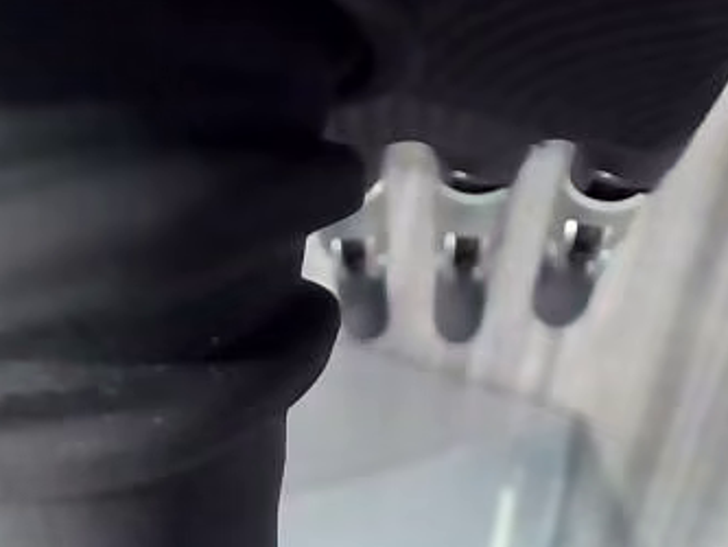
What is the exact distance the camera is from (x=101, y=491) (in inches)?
2.23

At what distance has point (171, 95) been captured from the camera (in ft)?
0.153

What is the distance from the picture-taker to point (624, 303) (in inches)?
24.69

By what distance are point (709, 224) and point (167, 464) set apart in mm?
623

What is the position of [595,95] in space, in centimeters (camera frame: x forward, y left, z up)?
(6.2, -2.1, 1.6)

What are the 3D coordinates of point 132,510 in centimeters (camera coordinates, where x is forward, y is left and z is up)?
(6.0, 2.0, -2.1)

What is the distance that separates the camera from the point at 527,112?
0.064 m

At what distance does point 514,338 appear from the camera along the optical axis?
0.668 m

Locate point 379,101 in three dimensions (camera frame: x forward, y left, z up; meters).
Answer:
(0.060, -0.002, 0.014)

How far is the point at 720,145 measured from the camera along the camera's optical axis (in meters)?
0.579

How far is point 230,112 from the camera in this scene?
4.9cm

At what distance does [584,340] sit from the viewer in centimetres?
64.7

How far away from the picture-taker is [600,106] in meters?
0.063

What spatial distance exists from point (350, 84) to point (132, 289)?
0.91 inches

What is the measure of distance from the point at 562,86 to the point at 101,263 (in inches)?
1.61

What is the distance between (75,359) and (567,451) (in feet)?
2.239
